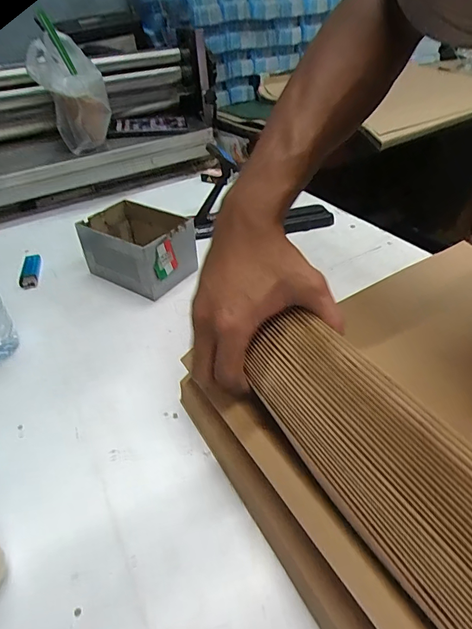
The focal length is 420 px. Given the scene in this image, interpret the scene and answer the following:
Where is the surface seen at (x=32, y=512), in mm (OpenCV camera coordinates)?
(-171, 166, 357)

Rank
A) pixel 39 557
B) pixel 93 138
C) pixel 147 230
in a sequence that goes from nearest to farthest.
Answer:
pixel 39 557 → pixel 147 230 → pixel 93 138

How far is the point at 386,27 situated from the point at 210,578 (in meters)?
0.444

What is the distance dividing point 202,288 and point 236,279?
4.1 cm

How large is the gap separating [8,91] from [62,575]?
2.442ft

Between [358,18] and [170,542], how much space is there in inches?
17.32

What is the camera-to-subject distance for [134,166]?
0.840 m

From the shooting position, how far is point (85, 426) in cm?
42.4

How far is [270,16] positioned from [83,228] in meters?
0.816

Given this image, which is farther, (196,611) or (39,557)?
(39,557)

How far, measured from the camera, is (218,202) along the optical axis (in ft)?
2.363

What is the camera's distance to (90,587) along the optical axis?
308 mm

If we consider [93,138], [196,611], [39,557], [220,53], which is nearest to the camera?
[196,611]

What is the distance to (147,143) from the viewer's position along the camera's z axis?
2.758 feet

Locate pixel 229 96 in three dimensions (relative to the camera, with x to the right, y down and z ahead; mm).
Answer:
(-17, -569, 1080)

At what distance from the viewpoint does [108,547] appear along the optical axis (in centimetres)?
32.9

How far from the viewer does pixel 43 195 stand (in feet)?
2.566

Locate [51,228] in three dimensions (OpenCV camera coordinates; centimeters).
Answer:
(-33.7, -15.8, 76.7)

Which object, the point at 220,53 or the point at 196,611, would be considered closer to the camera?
the point at 196,611

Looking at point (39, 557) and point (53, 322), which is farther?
point (53, 322)

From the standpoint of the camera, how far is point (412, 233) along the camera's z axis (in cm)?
115.2

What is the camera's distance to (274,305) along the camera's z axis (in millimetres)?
301

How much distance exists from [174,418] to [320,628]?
213 mm
